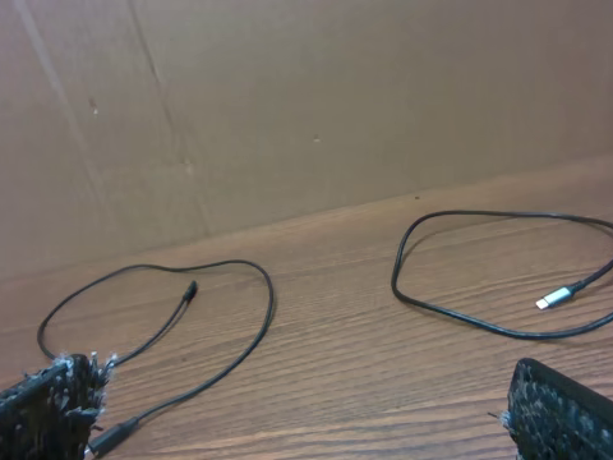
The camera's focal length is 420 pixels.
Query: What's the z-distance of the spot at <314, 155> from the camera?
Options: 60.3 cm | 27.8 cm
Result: 60.3 cm
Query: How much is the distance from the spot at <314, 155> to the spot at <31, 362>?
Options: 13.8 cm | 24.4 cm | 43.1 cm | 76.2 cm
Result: 43.1 cm
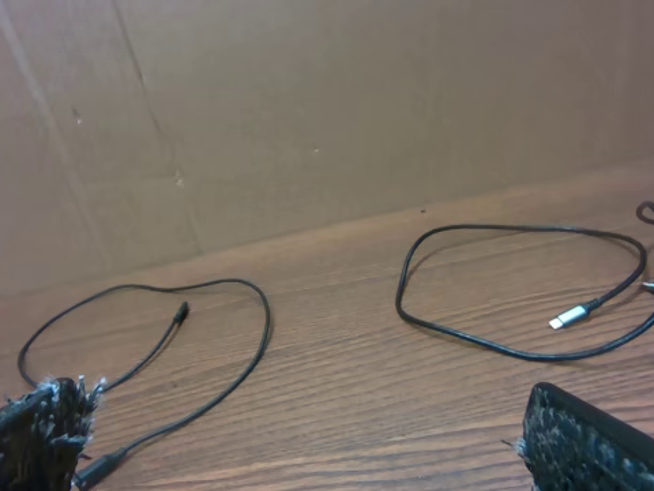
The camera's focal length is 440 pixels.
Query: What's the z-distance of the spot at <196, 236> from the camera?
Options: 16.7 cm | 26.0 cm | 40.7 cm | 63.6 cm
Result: 63.6 cm
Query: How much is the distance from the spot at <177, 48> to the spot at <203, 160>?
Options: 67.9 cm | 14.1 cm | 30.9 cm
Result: 14.1 cm
